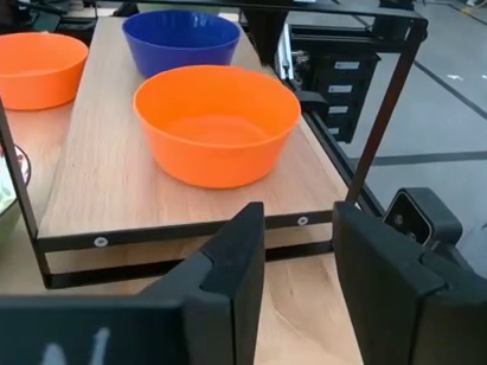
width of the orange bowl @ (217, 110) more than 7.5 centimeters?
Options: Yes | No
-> Yes
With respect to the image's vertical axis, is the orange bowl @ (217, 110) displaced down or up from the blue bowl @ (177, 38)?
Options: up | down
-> down
